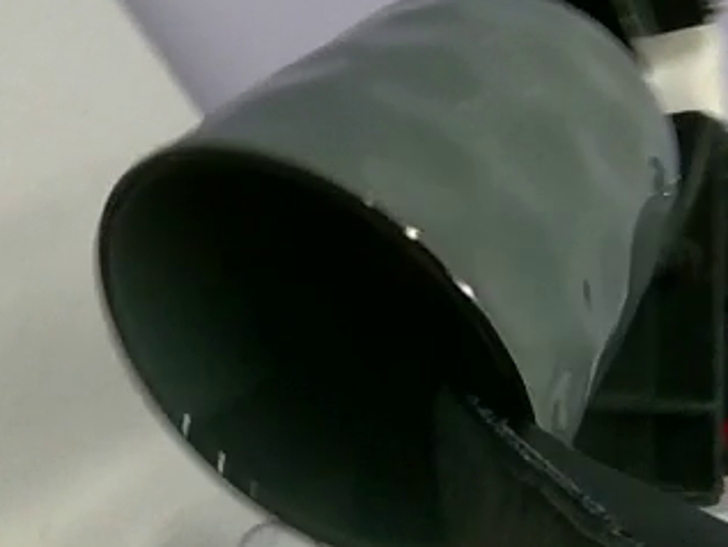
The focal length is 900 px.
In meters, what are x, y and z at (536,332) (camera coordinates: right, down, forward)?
(0.024, 0.008, 0.133)

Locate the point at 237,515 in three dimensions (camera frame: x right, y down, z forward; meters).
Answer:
(-0.085, 0.162, 0.594)

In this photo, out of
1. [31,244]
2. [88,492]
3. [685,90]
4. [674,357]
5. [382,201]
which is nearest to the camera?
[382,201]

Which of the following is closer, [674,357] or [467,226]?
[467,226]

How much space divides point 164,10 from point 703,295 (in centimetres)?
74.5

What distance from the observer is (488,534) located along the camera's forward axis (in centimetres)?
12.2

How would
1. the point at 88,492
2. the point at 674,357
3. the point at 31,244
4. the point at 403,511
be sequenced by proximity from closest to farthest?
the point at 403,511, the point at 674,357, the point at 88,492, the point at 31,244

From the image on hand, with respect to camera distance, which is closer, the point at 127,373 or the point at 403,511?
the point at 403,511

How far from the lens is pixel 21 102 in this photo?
2.133 ft

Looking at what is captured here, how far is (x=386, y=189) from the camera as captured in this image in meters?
0.124

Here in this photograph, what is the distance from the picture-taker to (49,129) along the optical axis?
659 mm

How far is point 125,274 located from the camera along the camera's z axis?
0.534 ft

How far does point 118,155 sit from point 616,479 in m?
0.654

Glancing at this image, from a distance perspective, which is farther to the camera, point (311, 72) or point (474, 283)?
point (311, 72)

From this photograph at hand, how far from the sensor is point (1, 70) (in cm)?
65.5

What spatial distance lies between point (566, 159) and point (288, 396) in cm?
7.7

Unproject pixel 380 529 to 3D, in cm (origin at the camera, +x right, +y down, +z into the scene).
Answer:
(0.3, 4.9, 17.1)

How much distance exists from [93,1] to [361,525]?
28.94 inches

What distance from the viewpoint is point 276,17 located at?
2.719ft

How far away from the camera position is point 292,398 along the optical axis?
192mm

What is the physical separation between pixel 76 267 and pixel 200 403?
0.457m

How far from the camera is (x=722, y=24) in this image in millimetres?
701
